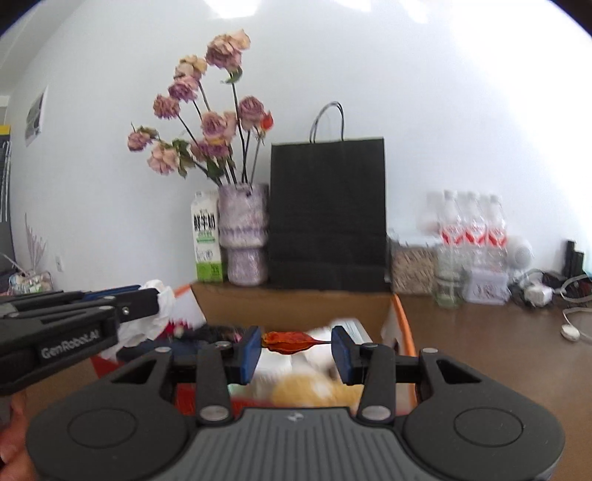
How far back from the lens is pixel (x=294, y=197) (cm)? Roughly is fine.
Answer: About 58 cm.
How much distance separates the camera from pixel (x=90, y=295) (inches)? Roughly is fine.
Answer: About 7 in.
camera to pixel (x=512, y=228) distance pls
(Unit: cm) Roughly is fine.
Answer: About 53 cm.
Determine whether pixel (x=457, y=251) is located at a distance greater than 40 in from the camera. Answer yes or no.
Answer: No.
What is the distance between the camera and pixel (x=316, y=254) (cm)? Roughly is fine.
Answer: About 58 cm.
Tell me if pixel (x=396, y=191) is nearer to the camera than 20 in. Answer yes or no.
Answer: No.
